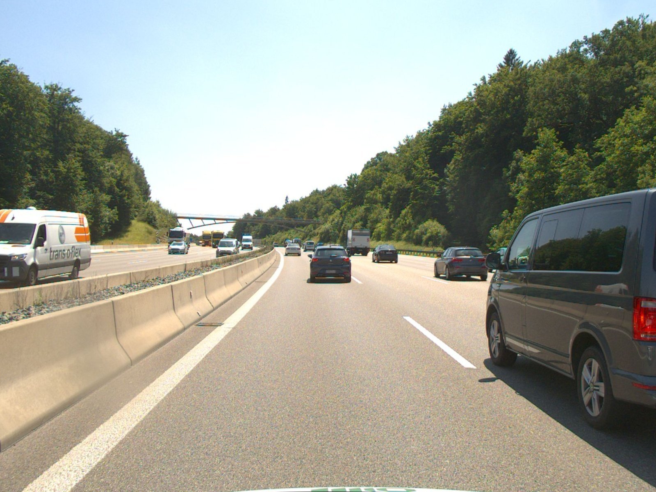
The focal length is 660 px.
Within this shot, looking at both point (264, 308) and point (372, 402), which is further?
point (264, 308)

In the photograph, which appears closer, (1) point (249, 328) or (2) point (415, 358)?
(2) point (415, 358)

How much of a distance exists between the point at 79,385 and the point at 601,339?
192 inches

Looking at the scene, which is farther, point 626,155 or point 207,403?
point 626,155

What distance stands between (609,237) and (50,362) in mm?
5154

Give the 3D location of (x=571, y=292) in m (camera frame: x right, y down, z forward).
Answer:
(2.31, 0.42, 6.26)

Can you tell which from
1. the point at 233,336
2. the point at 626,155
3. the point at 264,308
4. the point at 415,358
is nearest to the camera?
the point at 415,358

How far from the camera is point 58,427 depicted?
5597 millimetres

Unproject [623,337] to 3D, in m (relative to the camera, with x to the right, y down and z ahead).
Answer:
(2.28, 0.67, 5.11)

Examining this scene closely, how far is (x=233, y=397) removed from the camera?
6697mm

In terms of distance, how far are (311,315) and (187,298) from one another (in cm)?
289

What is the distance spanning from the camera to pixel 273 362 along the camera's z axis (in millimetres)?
8709

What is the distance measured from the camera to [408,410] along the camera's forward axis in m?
6.23

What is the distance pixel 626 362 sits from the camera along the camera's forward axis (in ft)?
17.1

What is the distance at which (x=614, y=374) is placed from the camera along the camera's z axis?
5.43m

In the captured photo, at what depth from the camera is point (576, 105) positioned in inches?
3007

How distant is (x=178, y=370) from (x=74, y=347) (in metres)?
1.58

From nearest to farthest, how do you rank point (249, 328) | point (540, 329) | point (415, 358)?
1. point (540, 329)
2. point (415, 358)
3. point (249, 328)

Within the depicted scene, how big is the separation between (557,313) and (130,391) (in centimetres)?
441

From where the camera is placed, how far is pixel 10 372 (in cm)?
540

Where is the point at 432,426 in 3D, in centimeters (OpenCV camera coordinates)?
(88, 145, 560)

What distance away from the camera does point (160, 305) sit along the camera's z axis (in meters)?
10.7

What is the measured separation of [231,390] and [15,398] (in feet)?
7.36
